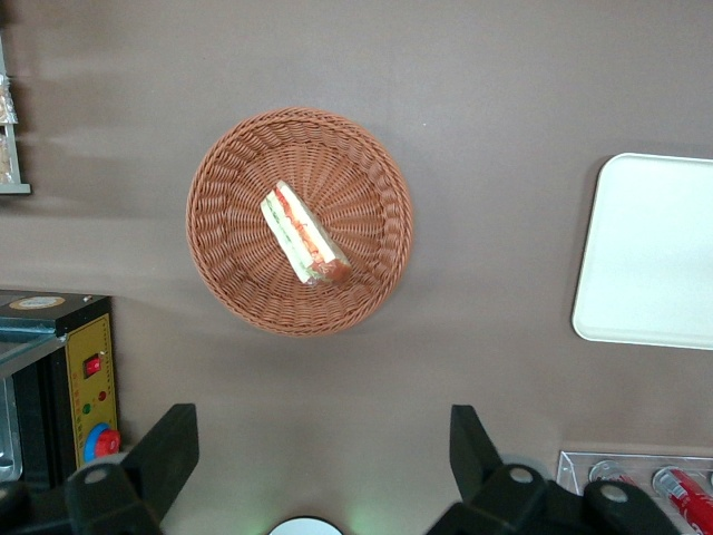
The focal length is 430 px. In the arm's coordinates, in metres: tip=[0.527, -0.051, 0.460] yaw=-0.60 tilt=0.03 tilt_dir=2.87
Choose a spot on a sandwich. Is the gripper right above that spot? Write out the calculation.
Sandwich: at (303, 234)
Where the gripper would land: (358, 254)
Gap right in the picture ≈ -0.062 m
Gap up in the picture ≈ 0.036 m
Picture right, in the arm's axes = (cos(yaw), sin(yaw)) = (cos(-0.60), sin(-0.60)) = (0.825, -0.565)
Picture up, in the arm's axes = (-sin(yaw), cos(yaw)) = (0.565, 0.825)
Move = gap right × picture right + gap up × picture up = -0.062 × (0.825, -0.565) + 0.036 × (0.565, 0.825) = (-0.031, 0.065) m
Goal = tip + move = (0.527, -0.051) + (-0.031, 0.065) = (0.496, 0.014) m
Distance to move = √((-0.031)² + 0.065²) = 0.072 m
Lined up (within 0.02 m)? 0.072 ≥ 0.02, so no
